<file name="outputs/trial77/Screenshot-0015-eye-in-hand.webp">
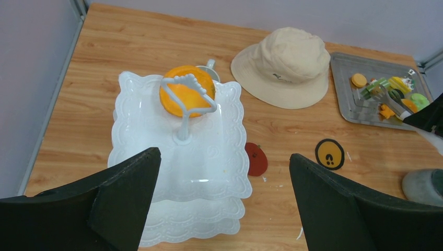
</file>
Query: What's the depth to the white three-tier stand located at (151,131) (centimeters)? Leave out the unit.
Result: 24.8
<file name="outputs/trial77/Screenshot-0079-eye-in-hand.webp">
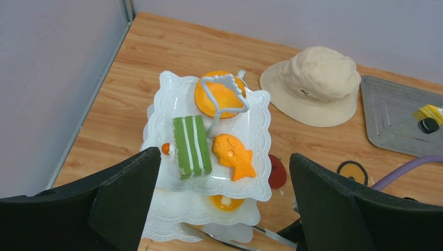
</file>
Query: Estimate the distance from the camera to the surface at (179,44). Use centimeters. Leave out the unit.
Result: 66.6
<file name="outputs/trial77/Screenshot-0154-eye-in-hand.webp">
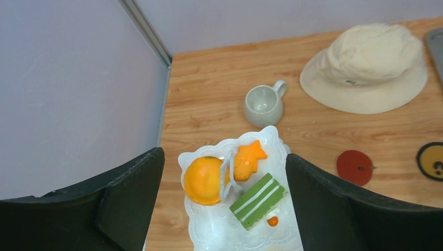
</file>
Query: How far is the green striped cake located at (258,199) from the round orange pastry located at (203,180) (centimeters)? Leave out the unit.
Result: 6.9
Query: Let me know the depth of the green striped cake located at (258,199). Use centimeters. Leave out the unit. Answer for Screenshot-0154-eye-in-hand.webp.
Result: 25.6
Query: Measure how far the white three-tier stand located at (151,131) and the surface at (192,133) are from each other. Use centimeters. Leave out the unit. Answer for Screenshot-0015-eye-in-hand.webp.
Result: 4.5
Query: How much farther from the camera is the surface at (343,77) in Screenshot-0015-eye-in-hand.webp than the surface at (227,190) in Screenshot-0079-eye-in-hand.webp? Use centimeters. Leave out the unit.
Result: 46.4
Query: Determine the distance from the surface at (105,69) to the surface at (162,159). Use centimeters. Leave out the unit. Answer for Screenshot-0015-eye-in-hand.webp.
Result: 43.3
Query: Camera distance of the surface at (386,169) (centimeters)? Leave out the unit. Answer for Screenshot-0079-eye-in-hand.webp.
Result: 59.6
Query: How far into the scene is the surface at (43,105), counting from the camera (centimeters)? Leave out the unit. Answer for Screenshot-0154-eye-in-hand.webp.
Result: 36.6
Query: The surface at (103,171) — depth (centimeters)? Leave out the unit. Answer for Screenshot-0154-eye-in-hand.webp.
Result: 48.2
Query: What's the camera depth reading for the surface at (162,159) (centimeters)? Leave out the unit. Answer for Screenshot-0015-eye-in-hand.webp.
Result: 23.9
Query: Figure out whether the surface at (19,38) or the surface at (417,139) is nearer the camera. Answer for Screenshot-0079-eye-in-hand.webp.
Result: surface at (19,38)
